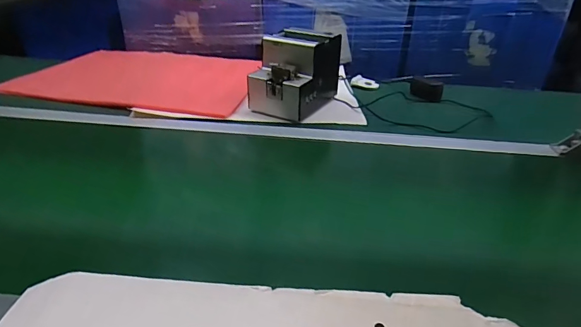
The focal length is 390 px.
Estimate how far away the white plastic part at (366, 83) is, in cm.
100.6
